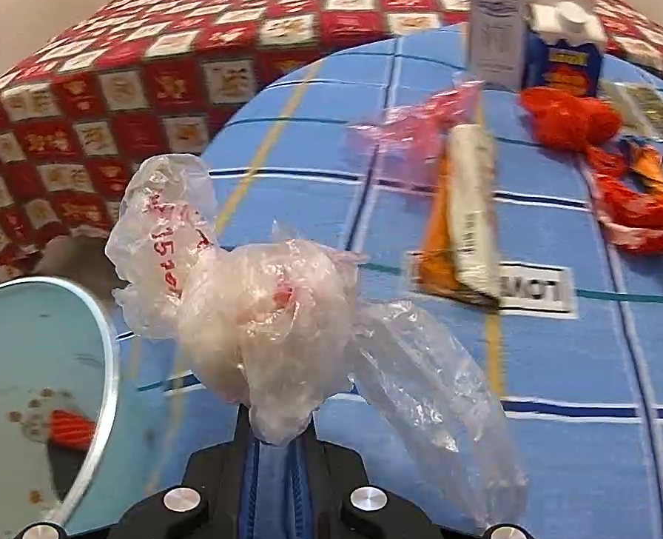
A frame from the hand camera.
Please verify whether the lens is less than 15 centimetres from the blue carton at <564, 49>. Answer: No
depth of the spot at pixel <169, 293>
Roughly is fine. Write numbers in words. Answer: Twelve centimetres
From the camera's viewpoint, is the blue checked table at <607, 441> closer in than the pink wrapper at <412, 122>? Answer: Yes
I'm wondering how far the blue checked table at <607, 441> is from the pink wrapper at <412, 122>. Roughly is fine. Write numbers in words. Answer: Twenty-two centimetres
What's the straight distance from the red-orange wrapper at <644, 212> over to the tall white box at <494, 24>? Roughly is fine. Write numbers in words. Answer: Twenty-three centimetres
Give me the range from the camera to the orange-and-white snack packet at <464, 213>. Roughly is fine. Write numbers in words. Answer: Twenty-five centimetres
